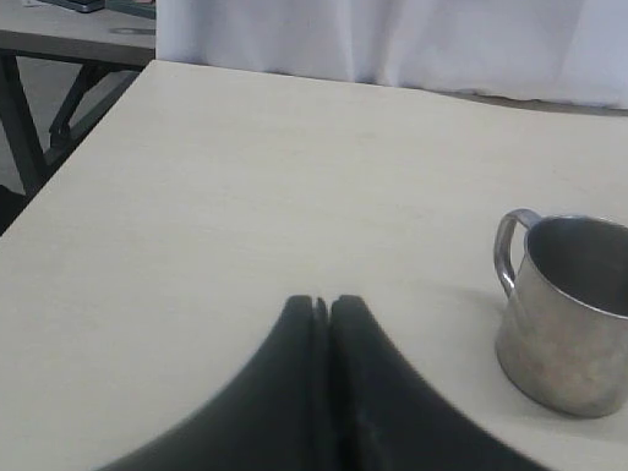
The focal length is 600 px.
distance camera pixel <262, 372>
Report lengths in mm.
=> 86 millimeters
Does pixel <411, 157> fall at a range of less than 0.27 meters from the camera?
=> Nope
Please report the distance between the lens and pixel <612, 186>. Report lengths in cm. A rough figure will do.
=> 53 centimeters
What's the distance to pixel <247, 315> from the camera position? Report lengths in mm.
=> 377 millimeters
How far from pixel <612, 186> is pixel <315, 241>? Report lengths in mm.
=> 287 millimeters
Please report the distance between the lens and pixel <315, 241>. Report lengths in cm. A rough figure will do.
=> 44 centimeters
